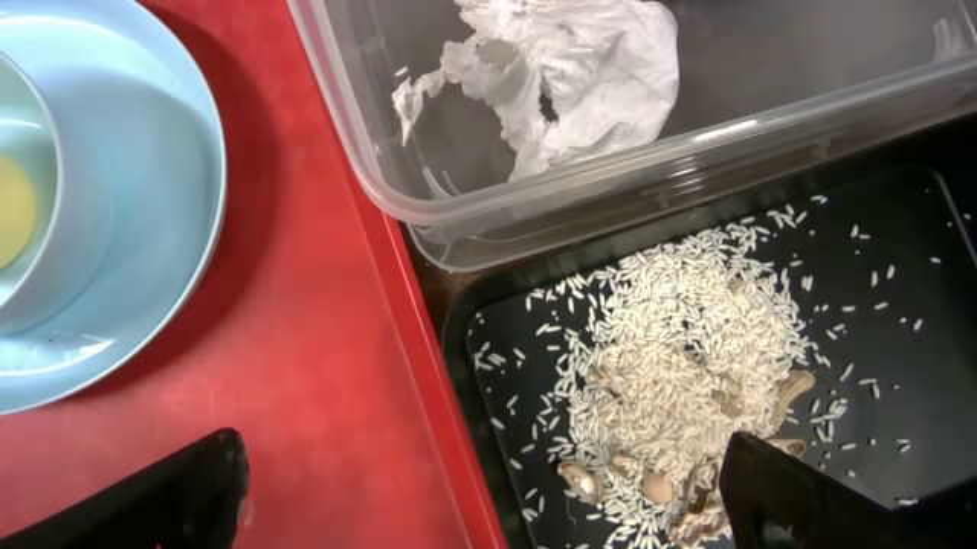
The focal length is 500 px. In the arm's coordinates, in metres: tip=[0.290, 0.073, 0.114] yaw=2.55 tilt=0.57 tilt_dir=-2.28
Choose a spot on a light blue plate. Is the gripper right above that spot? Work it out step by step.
Light blue plate: at (110, 66)
Where the gripper would land: (464, 391)
Gap right in the picture ~ -0.161 m
Gap up in the picture ~ 0.140 m
Picture right, in the arm's axes = (cos(yaw), sin(yaw)) = (cos(2.55), sin(2.55)) = (-0.830, 0.558)
Picture up, in the arm's axes = (-sin(yaw), cos(yaw)) = (-0.558, -0.830)
Move = gap right * picture right + gap up * picture up = -0.161 * (-0.830, 0.558) + 0.140 * (-0.558, -0.830) = (0.056, -0.206) m
New position = tip + move = (0.290, 0.073) + (0.056, -0.206) = (0.346, -0.133) m
Distance to move = sqrt(0.056**2 + (-0.206)**2) = 0.213 m
Lined up (within 0.02 m)? 0.213 >= 0.02, so no
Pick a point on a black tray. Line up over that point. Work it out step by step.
Black tray: at (901, 191)
Where the gripper would land: (464, 391)
Gap right in the picture ~ 0.210 m
Gap up in the picture ~ 0.096 m
Picture right, in the arm's axes = (cos(yaw), sin(yaw)) = (cos(2.55), sin(2.55)) = (-0.830, 0.558)
Picture up, in the arm's axes = (-sin(yaw), cos(yaw)) = (-0.558, -0.830)
Move = gap right * picture right + gap up * picture up = 0.210 * (-0.830, 0.558) + 0.096 * (-0.558, -0.830) = (-0.228, 0.038) m
New position = tip + move = (0.290, 0.073) + (-0.228, 0.038) = (0.062, 0.111) m
Distance to move = sqrt((-0.228)**2 + 0.038**2) = 0.231 m
Lined up already (within 0.02 m)? 0.231 >= 0.02, so no
